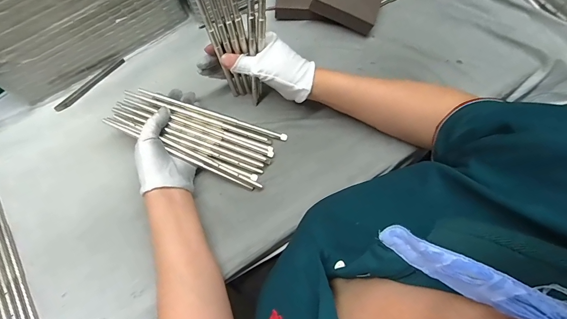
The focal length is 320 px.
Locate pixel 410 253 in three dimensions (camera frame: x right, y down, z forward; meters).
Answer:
(0.077, 0.057, 0.202)

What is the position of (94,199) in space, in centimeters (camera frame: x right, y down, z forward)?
(-25.4, 5.4, 42.0)

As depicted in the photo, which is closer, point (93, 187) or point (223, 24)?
point (223, 24)

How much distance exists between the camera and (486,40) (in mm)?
486

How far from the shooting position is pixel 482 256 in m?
0.18

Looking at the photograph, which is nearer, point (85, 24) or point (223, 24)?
point (223, 24)

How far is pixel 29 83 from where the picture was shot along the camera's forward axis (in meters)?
0.44

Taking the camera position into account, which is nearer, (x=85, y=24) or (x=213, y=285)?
(x=213, y=285)

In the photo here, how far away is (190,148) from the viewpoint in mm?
420

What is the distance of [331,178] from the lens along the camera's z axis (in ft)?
1.43

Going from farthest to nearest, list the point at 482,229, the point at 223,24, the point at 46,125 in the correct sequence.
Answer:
the point at 46,125 → the point at 223,24 → the point at 482,229

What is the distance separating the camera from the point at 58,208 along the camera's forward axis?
1.377 feet

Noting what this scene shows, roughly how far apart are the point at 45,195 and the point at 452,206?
1.586ft

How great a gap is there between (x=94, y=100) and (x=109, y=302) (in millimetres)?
285

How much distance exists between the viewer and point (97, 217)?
41.3 centimetres

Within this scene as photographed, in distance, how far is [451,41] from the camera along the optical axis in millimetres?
486

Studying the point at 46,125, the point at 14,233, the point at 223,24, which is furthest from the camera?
the point at 46,125

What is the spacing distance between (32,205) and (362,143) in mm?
457

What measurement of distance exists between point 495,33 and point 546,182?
1.281ft

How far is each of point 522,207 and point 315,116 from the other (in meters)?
0.29

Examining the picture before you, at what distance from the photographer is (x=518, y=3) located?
0.49m

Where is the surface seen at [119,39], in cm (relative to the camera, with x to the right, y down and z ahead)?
(-25.1, -18.3, 47.5)

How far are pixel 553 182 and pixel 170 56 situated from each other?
1.586 ft
